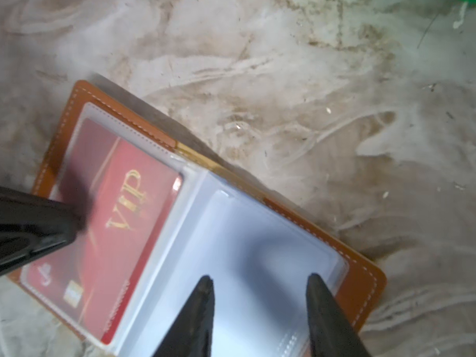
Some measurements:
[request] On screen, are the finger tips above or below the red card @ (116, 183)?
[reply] Below
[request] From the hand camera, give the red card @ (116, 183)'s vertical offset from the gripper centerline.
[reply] Up: 1.8 cm
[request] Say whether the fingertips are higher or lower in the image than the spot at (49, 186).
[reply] Lower
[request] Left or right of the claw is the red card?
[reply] Left
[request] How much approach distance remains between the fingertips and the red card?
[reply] 3.5 cm
